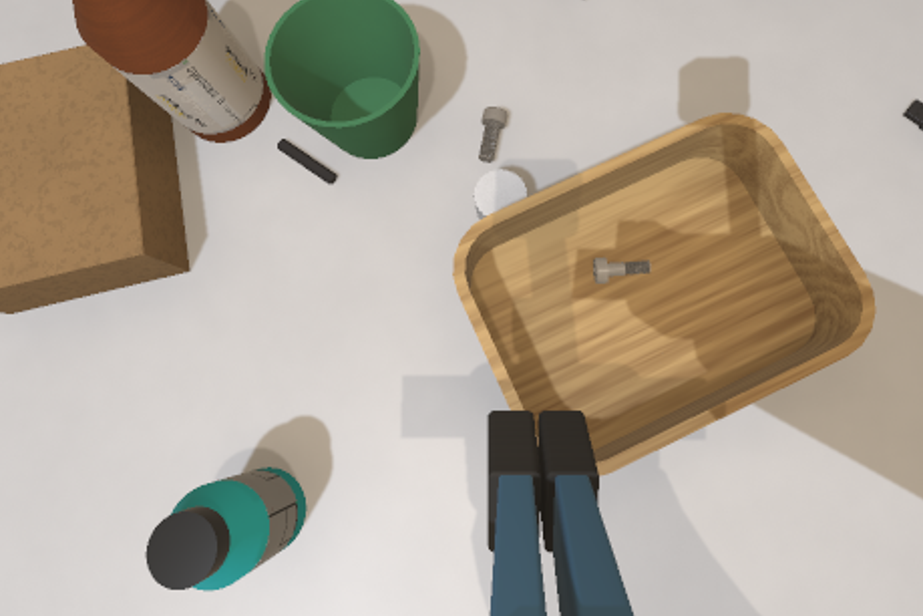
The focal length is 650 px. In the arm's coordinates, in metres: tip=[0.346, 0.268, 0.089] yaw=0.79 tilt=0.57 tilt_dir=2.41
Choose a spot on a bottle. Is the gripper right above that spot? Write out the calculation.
Bottle: pixel (226, 530)
Where the gripper would land: (521, 418)
Error right in the image ≈ -0.130 m
Error up in the image ≈ -0.045 m
Image right, in the arm's axes = (cos(yaw), sin(yaw)) = (cos(0.79), sin(0.79)) = (0.704, 0.710)
Image up, in the arm's axes = (-sin(yaw), cos(yaw)) = (-0.710, 0.704)
Move = error right * image right + error up * image up = -0.130 * (0.704, 0.710) + (-0.045) * (-0.710, 0.704) = (-0.060, -0.124) m
New position = tip + move = (0.346, 0.268) + (-0.060, -0.124) = (0.286, 0.144) m
Distance to move = sqrt((-0.060)^2 + (-0.124)^2) = 0.138 m
Lined up (within 0.02 m)? 0.138 >= 0.02, so no
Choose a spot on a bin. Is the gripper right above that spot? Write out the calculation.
Bin: pixel (680, 319)
Where the gripper would land: (521, 418)
Error right in the image ≈ 0.094 m
Error up in the image ≈ 0.053 m
Image right, in the arm's axes = (cos(yaw), sin(yaw)) = (cos(0.79), sin(0.79)) = (0.704, 0.710)
Image up, in the arm's axes = (-sin(yaw), cos(yaw)) = (-0.710, 0.704)
Move = error right * image right + error up * image up = 0.094 * (0.704, 0.710) + 0.053 * (-0.710, 0.704) = (0.029, 0.104) m
New position = tip + move = (0.346, 0.268) + (0.029, 0.104) = (0.375, 0.372) m
Distance to move = sqrt(0.029^2 + 0.104^2) = 0.108 m
Lined up (within 0.02 m)? 0.108 >= 0.02, so no
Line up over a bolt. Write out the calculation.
Bolt: pixel (618, 268)
Where the gripper would land: (521, 418)
Error right in the image ≈ 0.058 m
Error up in the image ≈ 0.080 m
Image right, in the arm's axes = (cos(yaw), sin(yaw)) = (cos(0.79), sin(0.79)) = (0.704, 0.710)
Image up, in the arm's axes = (-sin(yaw), cos(yaw)) = (-0.710, 0.704)
Move = error right * image right + error up * image up = 0.058 * (0.704, 0.710) + 0.080 * (-0.710, 0.704) = (-0.016, 0.098) m
New position = tip + move = (0.346, 0.268) + (-0.016, 0.098) = (0.330, 0.366) m
Distance to move = sqrt((-0.016)^2 + 0.098^2) = 0.099 m
Lined up to begin with (within 0.02 m)? 0.099 >= 0.02, so no
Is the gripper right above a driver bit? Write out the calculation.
Driver bit: pixel (306, 162)
Where the gripper would land: (521, 418)
Error right in the image ≈ -0.131 m
Error up in the image ≈ 0.153 m
Image right, in the arm's axes = (cos(yaw), sin(yaw)) = (cos(0.79), sin(0.79)) = (0.704, 0.710)
Image up, in the arm's axes = (-sin(yaw), cos(yaw)) = (-0.710, 0.704)
Move = error right * image right + error up * image up = -0.131 * (0.704, 0.710) + 0.153 * (-0.710, 0.704) = (-0.201, 0.015) m
New position = tip + move = (0.346, 0.268) + (-0.201, 0.015) = (0.145, 0.283) m
Distance to move = sqrt((-0.201)^2 + 0.015^2) = 0.202 m
Lined up (within 0.02 m)? 0.202 >= 0.02, so no
